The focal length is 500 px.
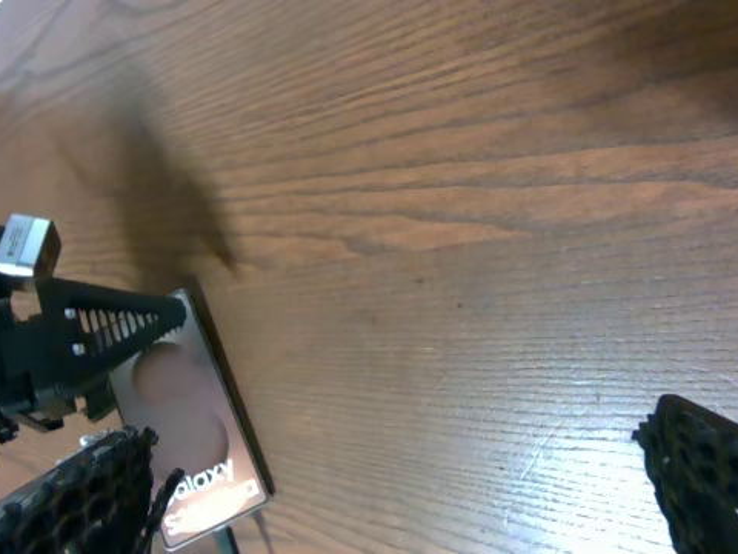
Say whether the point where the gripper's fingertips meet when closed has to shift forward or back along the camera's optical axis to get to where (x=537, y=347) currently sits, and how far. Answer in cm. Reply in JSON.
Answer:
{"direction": "forward", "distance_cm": 13.0}

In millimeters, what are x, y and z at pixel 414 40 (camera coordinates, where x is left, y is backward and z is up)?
(-23, -255, 122)

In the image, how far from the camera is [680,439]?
82 millimetres

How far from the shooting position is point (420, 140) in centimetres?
25.6

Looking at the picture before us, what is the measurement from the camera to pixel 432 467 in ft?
0.859

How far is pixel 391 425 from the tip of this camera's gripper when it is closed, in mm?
188

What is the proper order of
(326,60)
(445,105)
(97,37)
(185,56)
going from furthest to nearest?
(97,37) → (185,56) → (326,60) → (445,105)

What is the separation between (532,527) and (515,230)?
13.9 cm

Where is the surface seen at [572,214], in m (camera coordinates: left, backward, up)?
(-0.088, -0.213, 0.027)

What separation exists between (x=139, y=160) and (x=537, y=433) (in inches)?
14.46

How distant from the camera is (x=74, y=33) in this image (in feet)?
1.543

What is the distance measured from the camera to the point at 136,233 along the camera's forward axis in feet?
1.390

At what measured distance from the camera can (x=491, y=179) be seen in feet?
0.768

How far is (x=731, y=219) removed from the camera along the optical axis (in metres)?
0.180

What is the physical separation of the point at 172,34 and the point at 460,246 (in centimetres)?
28.9

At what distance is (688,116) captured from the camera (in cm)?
18.6

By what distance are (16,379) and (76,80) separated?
331 mm

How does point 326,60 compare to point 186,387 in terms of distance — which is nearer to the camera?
point 326,60

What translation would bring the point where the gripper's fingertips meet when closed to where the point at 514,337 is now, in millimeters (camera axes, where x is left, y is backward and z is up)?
(-66, -137, 6)

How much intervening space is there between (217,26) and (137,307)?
20.1 cm

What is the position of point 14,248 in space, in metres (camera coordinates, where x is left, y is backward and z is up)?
(0.221, -0.314, 0.018)

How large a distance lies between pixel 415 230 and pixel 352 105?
8.2cm

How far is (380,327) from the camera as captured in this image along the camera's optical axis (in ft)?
0.909

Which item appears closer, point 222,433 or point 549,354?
point 549,354

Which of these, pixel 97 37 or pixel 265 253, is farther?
pixel 97 37

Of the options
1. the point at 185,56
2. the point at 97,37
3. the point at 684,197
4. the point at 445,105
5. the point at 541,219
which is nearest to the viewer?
the point at 684,197

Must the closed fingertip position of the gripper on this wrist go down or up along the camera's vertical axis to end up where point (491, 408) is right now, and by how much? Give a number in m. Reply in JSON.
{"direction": "down", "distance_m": 0.029}
